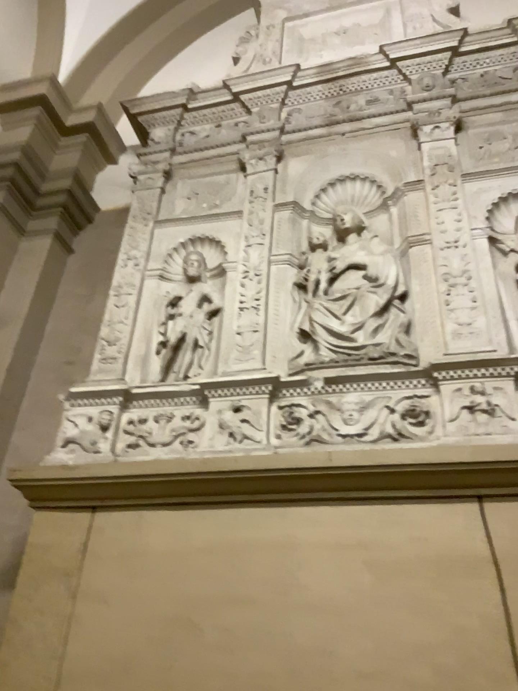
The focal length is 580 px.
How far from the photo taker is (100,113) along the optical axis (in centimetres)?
321

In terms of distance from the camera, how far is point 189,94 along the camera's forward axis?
122 inches

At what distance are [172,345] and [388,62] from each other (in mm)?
1754

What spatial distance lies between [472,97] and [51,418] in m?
2.34

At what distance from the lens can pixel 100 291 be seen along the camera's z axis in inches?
111

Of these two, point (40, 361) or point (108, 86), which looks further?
point (108, 86)

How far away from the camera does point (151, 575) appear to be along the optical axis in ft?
5.71

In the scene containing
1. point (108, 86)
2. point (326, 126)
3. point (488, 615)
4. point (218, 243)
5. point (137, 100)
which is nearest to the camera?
point (488, 615)

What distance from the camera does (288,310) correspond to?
7.35 feet

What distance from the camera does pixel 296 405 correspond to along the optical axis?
77.2 inches

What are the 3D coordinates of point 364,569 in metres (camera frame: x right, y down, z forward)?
(0.29, 0.62, 1.60)

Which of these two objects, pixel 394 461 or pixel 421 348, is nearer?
pixel 394 461

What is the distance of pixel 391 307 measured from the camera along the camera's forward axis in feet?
6.96

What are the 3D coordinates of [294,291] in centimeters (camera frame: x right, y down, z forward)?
(13, -21, 229)

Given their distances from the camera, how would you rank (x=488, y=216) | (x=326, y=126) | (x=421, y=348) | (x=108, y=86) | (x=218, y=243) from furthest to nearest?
(x=108, y=86) > (x=326, y=126) > (x=218, y=243) > (x=488, y=216) > (x=421, y=348)

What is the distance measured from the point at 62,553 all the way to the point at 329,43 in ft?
9.12

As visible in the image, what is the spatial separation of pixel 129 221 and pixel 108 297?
1.32ft

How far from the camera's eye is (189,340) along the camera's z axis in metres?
2.31

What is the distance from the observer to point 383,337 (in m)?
2.05

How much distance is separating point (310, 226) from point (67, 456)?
1.34 meters

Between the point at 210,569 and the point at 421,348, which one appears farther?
the point at 421,348

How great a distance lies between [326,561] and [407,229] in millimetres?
1345

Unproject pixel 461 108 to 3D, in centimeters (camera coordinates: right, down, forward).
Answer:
(90, -106, 260)
